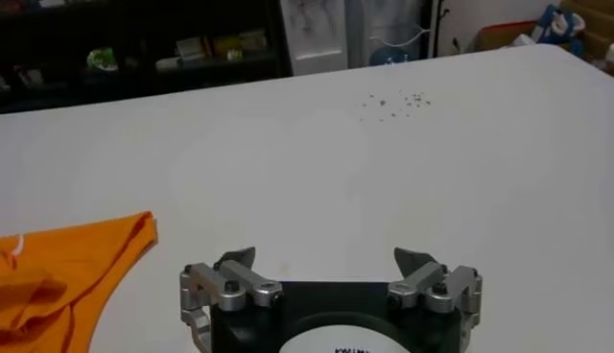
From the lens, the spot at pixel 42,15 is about 158.1 centimeters away.
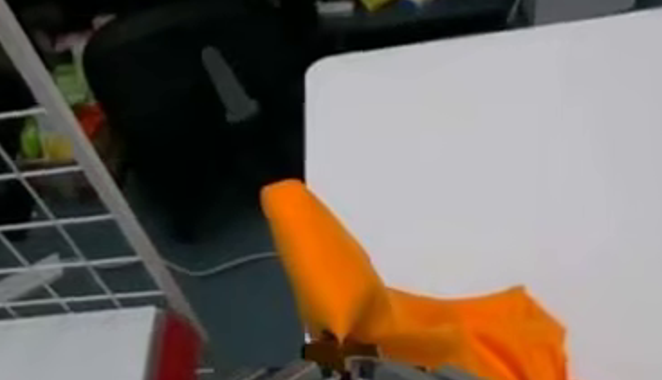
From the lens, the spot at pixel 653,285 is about 42.0 centimeters away.
